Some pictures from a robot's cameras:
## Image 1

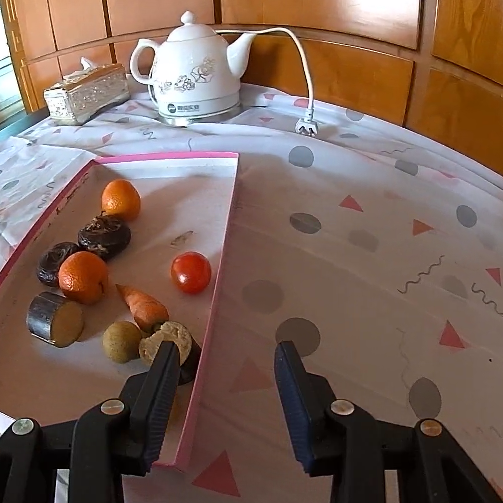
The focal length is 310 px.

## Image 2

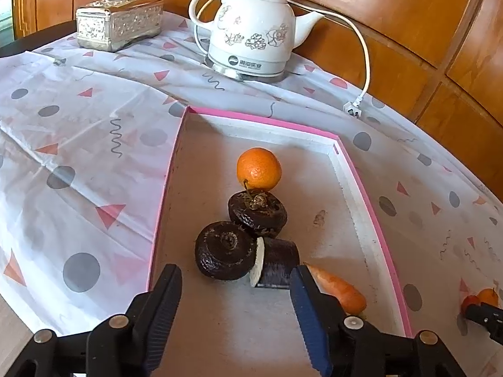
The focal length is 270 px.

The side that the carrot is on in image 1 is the left.
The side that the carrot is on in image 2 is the right.
